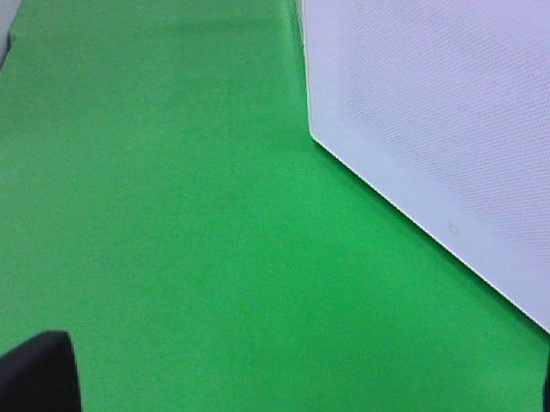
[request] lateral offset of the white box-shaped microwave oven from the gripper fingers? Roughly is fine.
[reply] Right: 11 cm.
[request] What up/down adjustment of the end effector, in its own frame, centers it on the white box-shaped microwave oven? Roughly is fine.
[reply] Up: 2 cm.
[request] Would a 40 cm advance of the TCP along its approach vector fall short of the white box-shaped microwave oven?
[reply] No.
